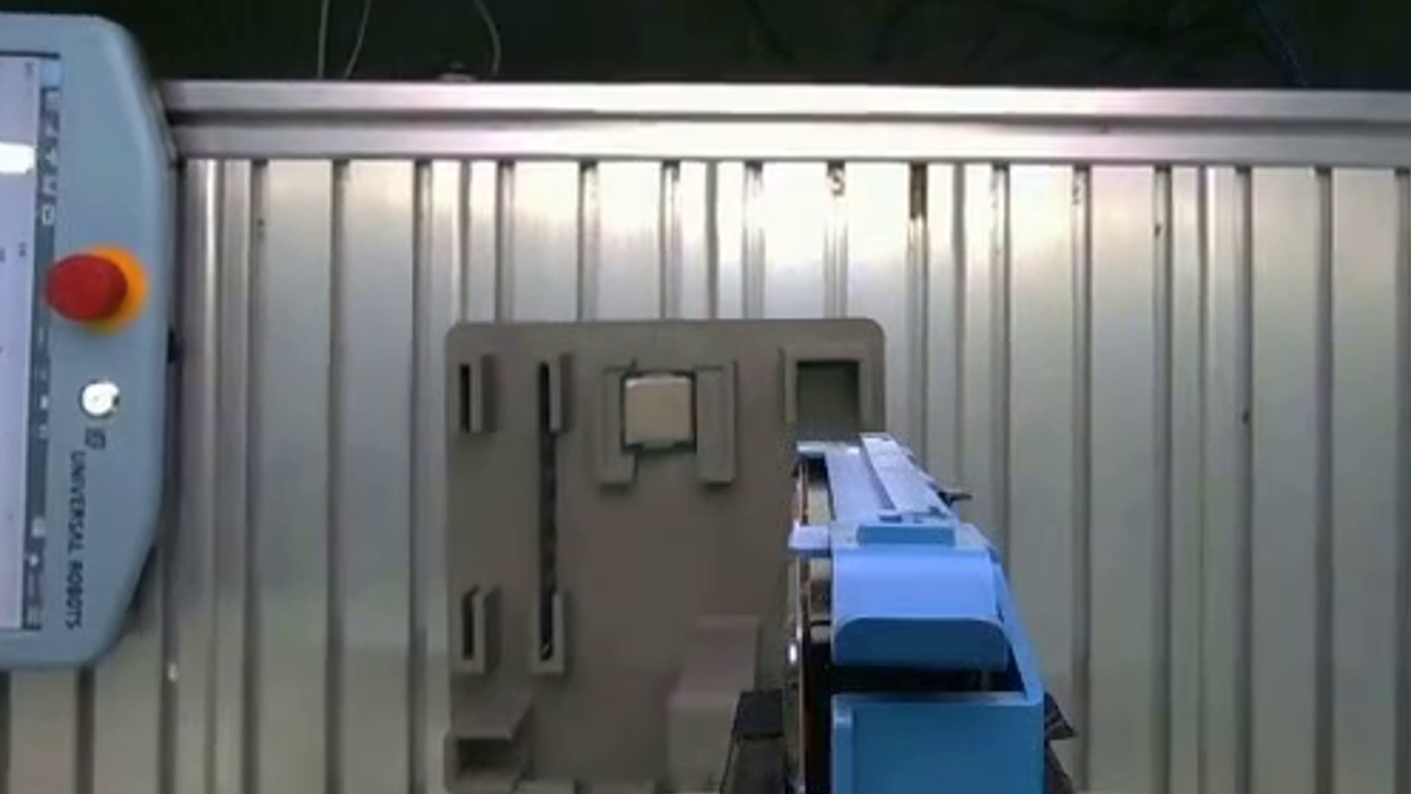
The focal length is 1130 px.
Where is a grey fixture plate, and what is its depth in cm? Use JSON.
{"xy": [638, 556], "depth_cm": 53.4}
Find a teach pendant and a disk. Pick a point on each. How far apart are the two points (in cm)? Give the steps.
Teach pendant: pixel (12, 354), depth ≈ 50.8 cm
Disk: pixel (908, 653), depth ≈ 11.1 cm
Gap in the image plane ≈ 37.5 cm
Depth gap = 50.8 − 11.1 = 39.7 cm
Straight-line distance = √(gap in the image plane² + depth gap²) = √(37.5² + 39.7²) = 54.6 cm
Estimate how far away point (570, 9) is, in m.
1.385
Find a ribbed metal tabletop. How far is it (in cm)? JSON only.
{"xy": [1335, 470], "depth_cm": 55.3}
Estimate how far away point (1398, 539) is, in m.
0.552
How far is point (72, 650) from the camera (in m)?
0.504
